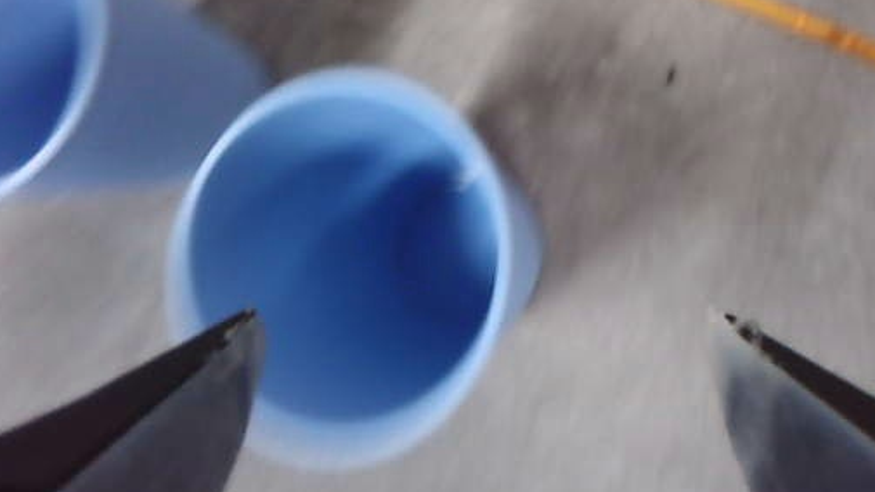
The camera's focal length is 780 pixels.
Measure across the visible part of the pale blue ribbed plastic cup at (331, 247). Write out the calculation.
True size ≈ 8.8 cm
Edges: (235, 123), (455, 408)
Size in the image = √((455 − 235)² + (408 − 123)²) = 360 px
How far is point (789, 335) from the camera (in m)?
0.255
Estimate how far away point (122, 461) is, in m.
0.088
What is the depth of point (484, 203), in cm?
28.0
